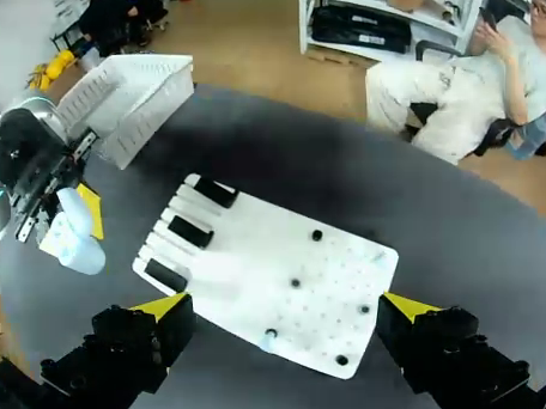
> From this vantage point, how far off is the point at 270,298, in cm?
26.2
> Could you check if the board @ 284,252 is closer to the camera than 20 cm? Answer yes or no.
no
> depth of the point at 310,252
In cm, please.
28.1
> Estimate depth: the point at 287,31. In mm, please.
1996
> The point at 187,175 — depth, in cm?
36.1
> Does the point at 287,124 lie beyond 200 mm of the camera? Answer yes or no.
yes
